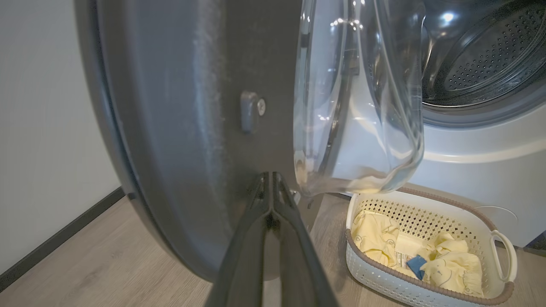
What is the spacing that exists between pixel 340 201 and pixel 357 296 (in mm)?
276

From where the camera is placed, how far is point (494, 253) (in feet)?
1.25

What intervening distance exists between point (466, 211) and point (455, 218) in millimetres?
30

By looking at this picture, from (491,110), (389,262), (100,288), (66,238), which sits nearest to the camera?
(491,110)

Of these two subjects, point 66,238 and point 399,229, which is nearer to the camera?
point 399,229

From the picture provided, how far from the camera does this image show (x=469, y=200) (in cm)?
48.0

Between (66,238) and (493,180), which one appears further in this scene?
(66,238)

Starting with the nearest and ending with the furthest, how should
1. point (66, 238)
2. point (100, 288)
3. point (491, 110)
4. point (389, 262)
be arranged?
point (491, 110), point (389, 262), point (100, 288), point (66, 238)

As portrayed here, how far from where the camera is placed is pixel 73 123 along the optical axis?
60.2cm

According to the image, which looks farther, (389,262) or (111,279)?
(111,279)

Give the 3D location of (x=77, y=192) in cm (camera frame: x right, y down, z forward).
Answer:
(-62.7, 13.8, 65.3)

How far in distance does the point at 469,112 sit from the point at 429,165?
13.8 cm

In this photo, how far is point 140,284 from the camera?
555 millimetres

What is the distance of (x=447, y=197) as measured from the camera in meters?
0.50

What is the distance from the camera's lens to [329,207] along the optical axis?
675 mm

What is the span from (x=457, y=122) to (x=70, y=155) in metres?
1.02

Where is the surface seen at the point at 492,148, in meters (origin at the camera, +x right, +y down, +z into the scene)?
(0.447, -0.002, 0.405)

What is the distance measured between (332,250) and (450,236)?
0.28m

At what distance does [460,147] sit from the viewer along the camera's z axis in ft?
1.43

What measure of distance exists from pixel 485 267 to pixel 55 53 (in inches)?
43.95

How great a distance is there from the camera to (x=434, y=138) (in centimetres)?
45.6

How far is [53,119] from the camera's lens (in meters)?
0.55

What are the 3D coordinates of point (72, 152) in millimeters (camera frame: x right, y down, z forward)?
(-606, 9, 616)
